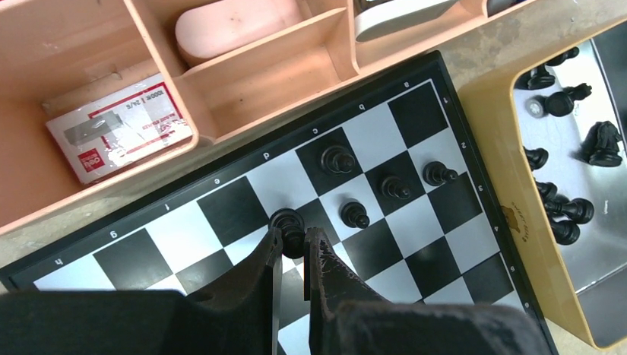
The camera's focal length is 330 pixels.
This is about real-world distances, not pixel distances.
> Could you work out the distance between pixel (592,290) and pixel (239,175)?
282 mm
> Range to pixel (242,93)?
187 mm
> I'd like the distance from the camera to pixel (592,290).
249 mm
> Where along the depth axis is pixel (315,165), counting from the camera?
194 mm
